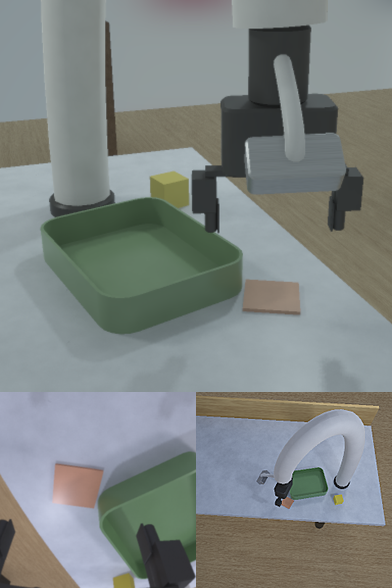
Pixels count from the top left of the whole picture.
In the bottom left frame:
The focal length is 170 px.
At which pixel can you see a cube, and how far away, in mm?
(123, 582), 328 mm

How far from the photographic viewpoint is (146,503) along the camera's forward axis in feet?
0.740

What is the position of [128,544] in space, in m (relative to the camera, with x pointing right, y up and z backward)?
(0.054, -0.094, -0.275)

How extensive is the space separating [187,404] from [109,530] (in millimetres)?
188

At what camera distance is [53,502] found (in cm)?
21.4

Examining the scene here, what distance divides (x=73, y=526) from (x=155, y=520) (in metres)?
0.128

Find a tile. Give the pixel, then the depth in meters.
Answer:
[76,485], 0.202 meters

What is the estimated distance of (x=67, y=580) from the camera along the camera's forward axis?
7.279 feet

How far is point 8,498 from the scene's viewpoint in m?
1.323

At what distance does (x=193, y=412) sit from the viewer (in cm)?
16.0

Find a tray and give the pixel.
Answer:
(163,508)

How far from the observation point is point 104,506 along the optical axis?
19.1cm

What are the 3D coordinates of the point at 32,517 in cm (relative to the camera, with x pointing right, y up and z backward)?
(-9.6, -4.0, -23.1)

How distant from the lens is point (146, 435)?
17.6cm

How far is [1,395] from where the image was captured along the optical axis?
0.443 feet
